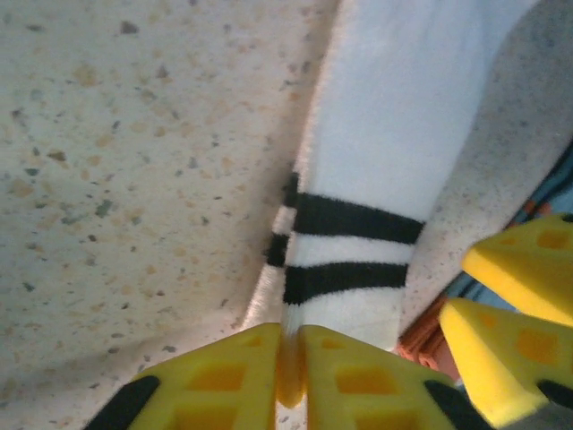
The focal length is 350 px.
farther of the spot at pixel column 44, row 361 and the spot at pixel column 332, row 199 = spot at pixel column 332, row 199
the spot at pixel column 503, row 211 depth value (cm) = 20.2
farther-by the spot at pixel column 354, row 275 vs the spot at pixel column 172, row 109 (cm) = 4.8
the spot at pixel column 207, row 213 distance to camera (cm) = 8.7
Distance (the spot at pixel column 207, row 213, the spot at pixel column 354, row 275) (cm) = 5.9
